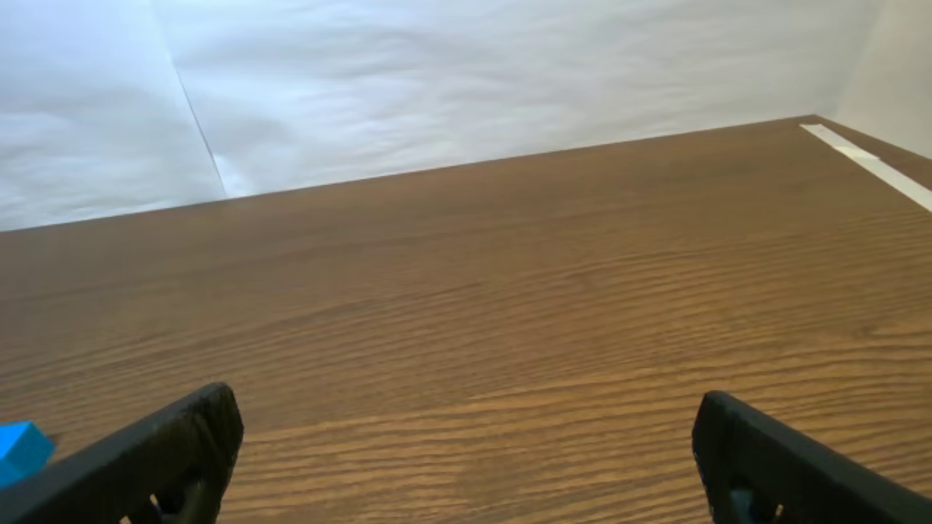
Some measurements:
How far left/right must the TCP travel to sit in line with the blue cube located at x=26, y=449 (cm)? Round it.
Best guess: 27 cm to the left.

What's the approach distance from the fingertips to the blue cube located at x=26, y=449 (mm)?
Close to 92 mm.

